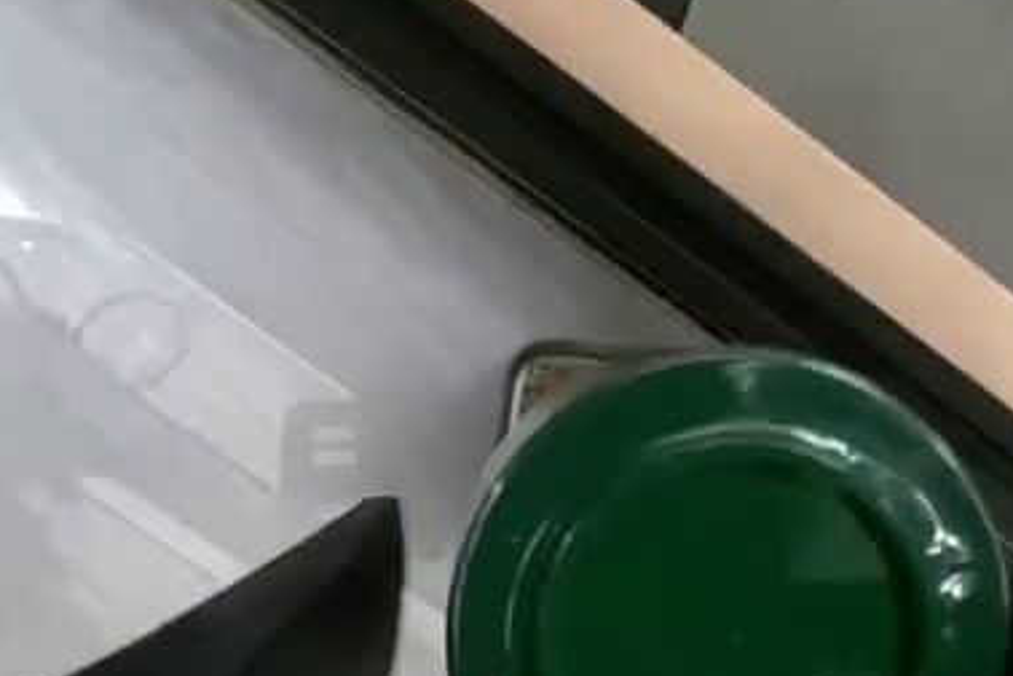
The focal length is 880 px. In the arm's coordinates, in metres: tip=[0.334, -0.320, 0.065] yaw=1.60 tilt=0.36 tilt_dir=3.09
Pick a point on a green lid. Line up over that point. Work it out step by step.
Green lid: pixel (727, 599)
Where the gripper would land: (630, 532)
Gap right in the image ≈ 0.003 m
Gap up in the image ≈ 0.001 m
Image right, in the arm's axes = (cos(yaw), sin(yaw)) = (cos(1.60), sin(1.60)) = (-0.029, 1.000)
Image up, in the arm's axes = (-sin(yaw), cos(yaw)) = (-1.000, -0.029)
Move = gap right * image right + gap up * image up = 0.003 * (-0.029, 1.000) + 0.001 * (-1.000, -0.029) = (-0.001, 0.003) m
Goal = tip + move = (0.334, -0.320) + (-0.001, 0.003) = (0.333, -0.317) m
Length of the move = sqrt((-0.001)^2 + 0.003^2) = 0.003 m
Lined up before moving (within 0.02 m)? 0.003 < 0.02, so yes
